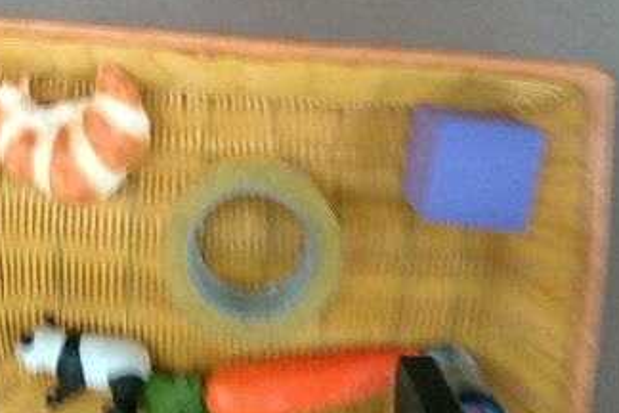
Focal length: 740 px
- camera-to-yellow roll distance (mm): 460
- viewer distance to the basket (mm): 503
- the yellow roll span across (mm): 108
